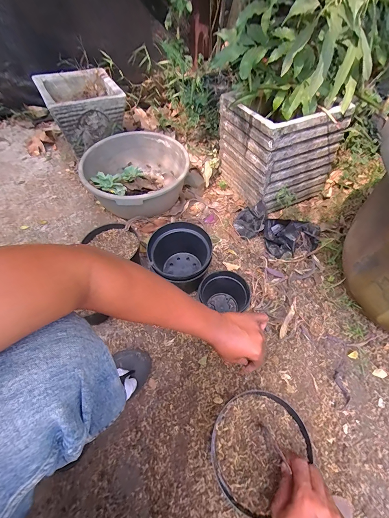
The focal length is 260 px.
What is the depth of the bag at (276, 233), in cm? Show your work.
Edge pixels: (236, 215), (315, 249)
True size ≈ 28.9 cm
Size in the image = sqrt((315 - 236)^2 + (249 - 215)^2) = 86 px
Distance from the camera = focal length * true size / size in the image = 260 * 28.9 / 86 = 87.4 cm
